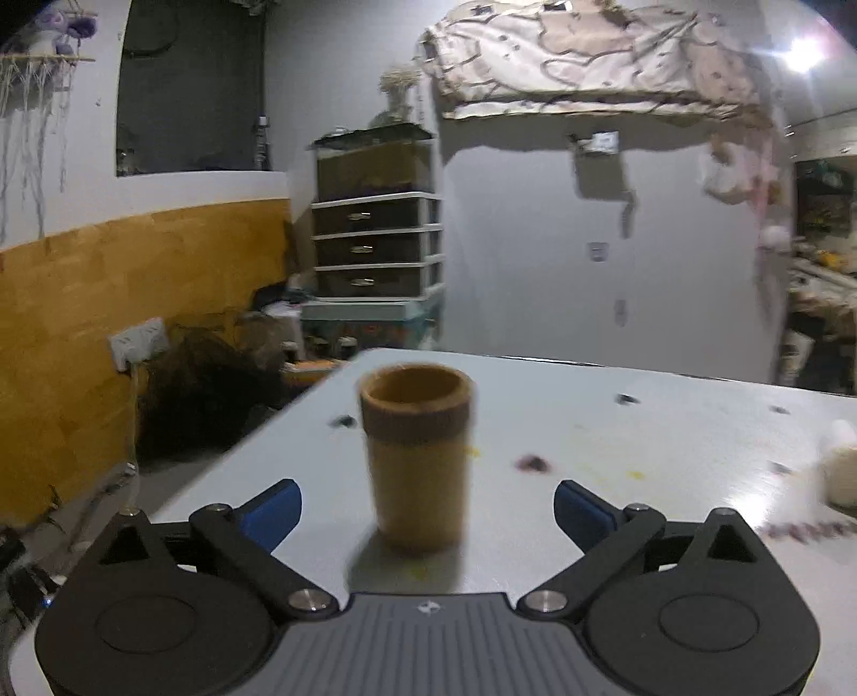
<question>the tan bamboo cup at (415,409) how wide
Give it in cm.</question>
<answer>6.3</answer>
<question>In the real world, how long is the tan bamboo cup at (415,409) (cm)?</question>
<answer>13.4</answer>
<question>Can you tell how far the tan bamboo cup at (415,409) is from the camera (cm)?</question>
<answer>22.2</answer>
